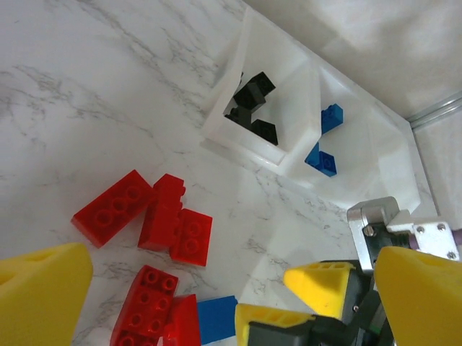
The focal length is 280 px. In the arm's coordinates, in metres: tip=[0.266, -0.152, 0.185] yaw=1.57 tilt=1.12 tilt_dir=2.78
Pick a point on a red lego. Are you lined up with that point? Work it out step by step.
Red lego: at (108, 214)
Spot straight below the gripper: (104, 291)
Offset right in the picture ≈ -0.013 m
Offset up in the picture ≈ 0.056 m
Picture right, in the arm's axes = (cos(yaw), sin(yaw)) = (cos(1.57), sin(1.57)) = (0.001, 1.000)
Picture up, in the arm's axes = (-sin(yaw), cos(yaw)) = (-1.000, 0.001)
Move = offset right · picture right + offset up · picture up = -0.013 · (0.001, 1.000) + 0.056 · (-1.000, 0.001) = (-0.056, -0.013) m
Goal = tip + move = (0.266, -0.152) + (-0.056, -0.013) = (0.210, -0.165) m
Distance to move = √((-0.056)² + (-0.013)²) = 0.057 m
Lined up (within 0.02 m)? 0.057 ≥ 0.02, so no
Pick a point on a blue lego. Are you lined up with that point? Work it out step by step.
Blue lego: at (330, 115)
Spot straight below the gripper: (104, 291)
Offset right in the picture ≈ 0.274 m
Offset up in the picture ≈ 0.270 m
Picture right, in the arm's axes = (cos(yaw), sin(yaw)) = (cos(1.57), sin(1.57)) = (0.001, 1.000)
Picture up, in the arm's axes = (-sin(yaw), cos(yaw)) = (-1.000, 0.001)
Move = offset right · picture right + offset up · picture up = 0.274 · (0.001, 1.000) + 0.270 · (-1.000, 0.001) = (-0.270, 0.274) m
Goal = tip + move = (0.266, -0.152) + (-0.270, 0.274) = (-0.004, 0.122) m
Distance to move = √((-0.270)² + 0.274²) = 0.385 m
Lined up (within 0.02 m)? 0.385 ≥ 0.02, so no
